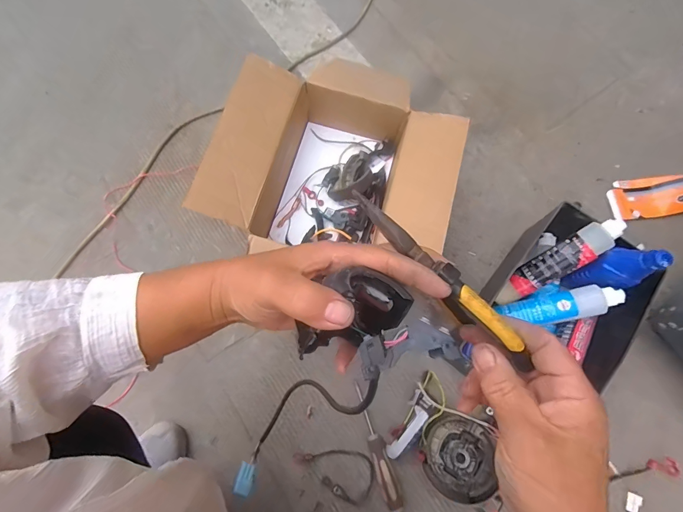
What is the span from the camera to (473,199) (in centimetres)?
75.0

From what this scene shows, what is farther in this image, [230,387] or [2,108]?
[2,108]

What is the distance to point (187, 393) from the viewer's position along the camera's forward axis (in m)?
0.634

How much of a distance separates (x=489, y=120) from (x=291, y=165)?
45.9cm

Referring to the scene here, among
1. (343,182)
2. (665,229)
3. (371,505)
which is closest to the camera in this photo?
(371,505)

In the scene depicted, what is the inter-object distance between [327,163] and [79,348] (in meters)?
0.584

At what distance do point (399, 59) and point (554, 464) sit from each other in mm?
914

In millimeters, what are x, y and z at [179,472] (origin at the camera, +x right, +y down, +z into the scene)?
(-129, 172, 283)

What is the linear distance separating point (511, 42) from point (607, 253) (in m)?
0.627

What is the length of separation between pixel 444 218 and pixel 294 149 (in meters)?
0.359

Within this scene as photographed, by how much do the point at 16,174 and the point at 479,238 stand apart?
0.974 m

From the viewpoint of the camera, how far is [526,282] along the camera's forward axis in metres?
0.631

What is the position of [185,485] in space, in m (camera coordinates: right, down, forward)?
(-0.125, 0.184, 0.287)

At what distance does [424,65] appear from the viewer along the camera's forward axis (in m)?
0.879

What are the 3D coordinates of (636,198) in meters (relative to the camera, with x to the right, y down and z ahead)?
(0.622, -0.121, 0.751)

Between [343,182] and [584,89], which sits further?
[584,89]

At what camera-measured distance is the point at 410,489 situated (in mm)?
602

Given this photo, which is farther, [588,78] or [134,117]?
[588,78]

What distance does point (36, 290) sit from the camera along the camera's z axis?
0.243 meters

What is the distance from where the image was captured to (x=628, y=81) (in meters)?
0.854

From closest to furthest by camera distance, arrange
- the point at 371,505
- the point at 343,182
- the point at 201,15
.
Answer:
the point at 371,505, the point at 343,182, the point at 201,15

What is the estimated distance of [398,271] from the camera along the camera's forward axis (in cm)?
23.4

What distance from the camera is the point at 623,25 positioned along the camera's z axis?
2.926 feet
